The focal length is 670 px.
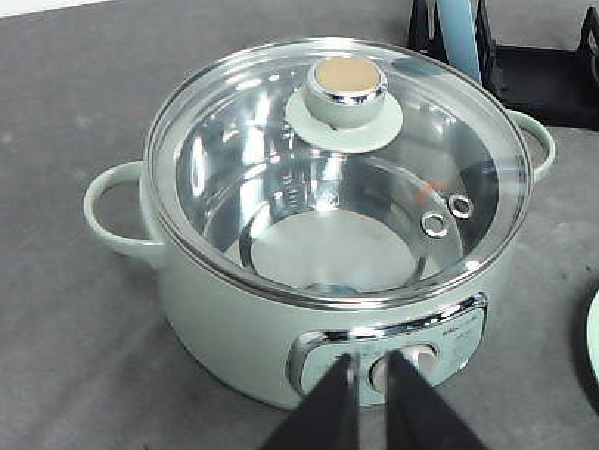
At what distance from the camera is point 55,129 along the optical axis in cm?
65.1

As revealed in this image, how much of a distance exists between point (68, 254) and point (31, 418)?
5.37 inches

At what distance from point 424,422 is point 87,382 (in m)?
0.42

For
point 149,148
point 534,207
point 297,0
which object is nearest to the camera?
point 149,148

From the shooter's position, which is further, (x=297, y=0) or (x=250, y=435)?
(x=297, y=0)

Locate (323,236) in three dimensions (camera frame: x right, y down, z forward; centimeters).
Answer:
(2.0, 0.9, 53.8)

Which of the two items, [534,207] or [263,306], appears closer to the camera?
[263,306]

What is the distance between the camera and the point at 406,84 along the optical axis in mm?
499

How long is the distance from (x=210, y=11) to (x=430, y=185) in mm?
401

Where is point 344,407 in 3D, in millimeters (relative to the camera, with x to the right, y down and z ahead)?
(7, 28, 102)

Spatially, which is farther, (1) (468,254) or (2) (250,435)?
(2) (250,435)

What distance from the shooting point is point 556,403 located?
0.46m

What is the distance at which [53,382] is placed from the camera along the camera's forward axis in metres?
0.48

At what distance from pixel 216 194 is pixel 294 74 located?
0.344 feet

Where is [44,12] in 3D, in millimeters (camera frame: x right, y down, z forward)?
(-280, -236, 782)

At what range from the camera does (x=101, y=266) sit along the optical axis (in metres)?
0.54

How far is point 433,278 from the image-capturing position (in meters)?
0.37

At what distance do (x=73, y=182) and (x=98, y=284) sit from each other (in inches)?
4.61

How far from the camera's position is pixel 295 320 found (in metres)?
0.36

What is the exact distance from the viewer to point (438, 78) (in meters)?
0.49

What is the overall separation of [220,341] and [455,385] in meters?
0.17

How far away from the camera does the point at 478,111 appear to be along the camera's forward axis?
1.547 ft

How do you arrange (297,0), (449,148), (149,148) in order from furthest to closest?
(297,0)
(449,148)
(149,148)
